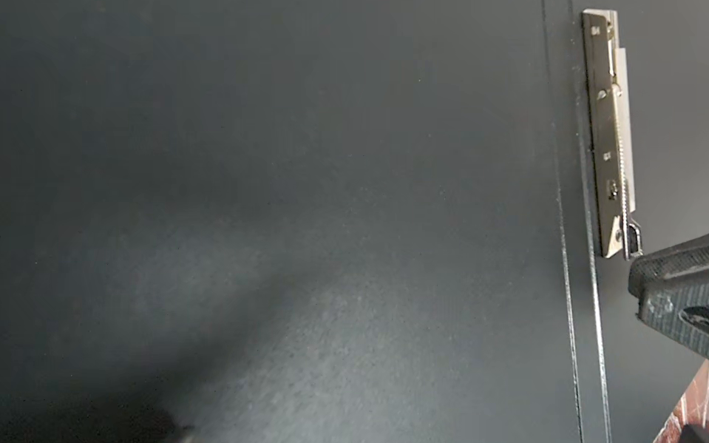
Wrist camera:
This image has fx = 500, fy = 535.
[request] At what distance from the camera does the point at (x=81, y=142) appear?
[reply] About 90 mm
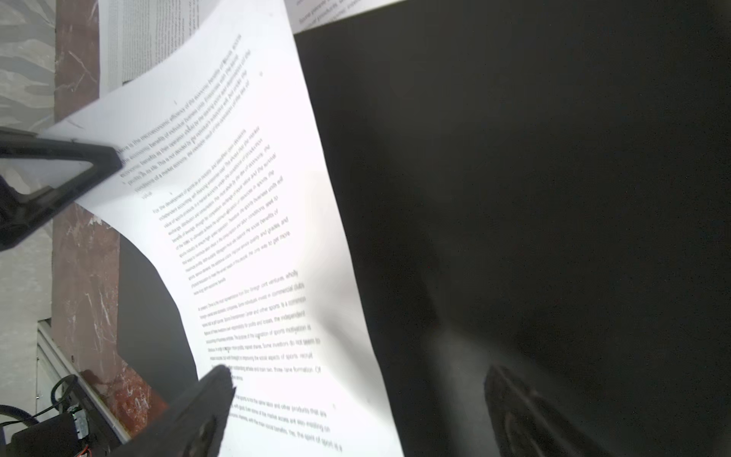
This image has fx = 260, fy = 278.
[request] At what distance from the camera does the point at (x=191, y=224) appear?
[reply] About 190 mm
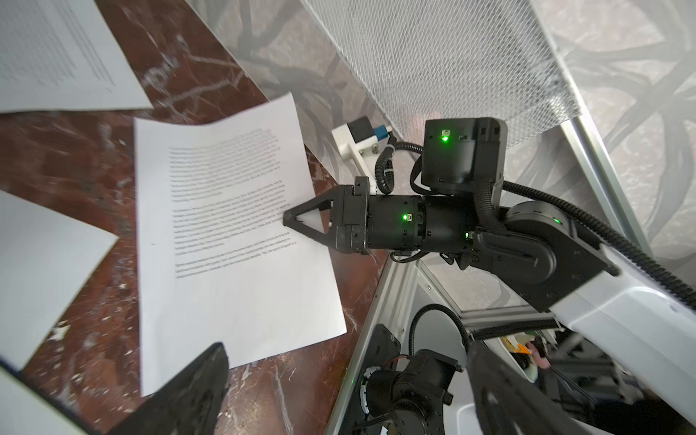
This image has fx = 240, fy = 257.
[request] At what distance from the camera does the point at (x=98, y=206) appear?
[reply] About 260 mm
